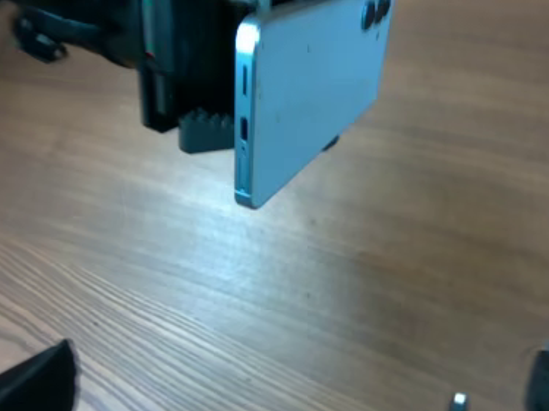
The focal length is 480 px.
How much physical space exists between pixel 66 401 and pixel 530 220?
1.485 feet

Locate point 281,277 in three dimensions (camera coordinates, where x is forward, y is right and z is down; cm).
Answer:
(50.7, 0.9, 7.6)

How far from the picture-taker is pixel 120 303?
0.561 metres

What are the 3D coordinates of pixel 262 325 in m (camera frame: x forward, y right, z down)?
(0.493, -0.011, 0.124)

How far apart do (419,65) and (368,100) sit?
331 mm

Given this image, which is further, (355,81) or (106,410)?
(106,410)

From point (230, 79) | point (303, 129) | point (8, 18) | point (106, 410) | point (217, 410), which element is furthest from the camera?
point (8, 18)

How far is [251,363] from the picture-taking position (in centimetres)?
48.2

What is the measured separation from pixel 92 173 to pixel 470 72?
1.638ft

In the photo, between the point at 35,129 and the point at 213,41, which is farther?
the point at 35,129

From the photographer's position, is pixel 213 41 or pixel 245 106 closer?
pixel 245 106

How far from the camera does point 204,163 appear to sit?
0.601m

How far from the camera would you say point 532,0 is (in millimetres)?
536

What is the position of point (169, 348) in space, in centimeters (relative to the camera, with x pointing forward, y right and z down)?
(51.8, -11.2, 15.4)

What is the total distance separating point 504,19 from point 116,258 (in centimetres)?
54.4

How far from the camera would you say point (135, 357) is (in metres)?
0.528

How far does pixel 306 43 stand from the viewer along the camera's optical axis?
17.9 centimetres

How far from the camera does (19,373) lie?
0.264 ft

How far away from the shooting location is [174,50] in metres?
0.230

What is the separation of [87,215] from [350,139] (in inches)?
13.91

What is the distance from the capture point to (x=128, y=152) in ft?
2.136

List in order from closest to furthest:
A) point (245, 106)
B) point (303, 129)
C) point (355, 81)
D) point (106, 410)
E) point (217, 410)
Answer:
1. point (245, 106)
2. point (303, 129)
3. point (355, 81)
4. point (217, 410)
5. point (106, 410)

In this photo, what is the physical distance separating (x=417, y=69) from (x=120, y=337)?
0.461m
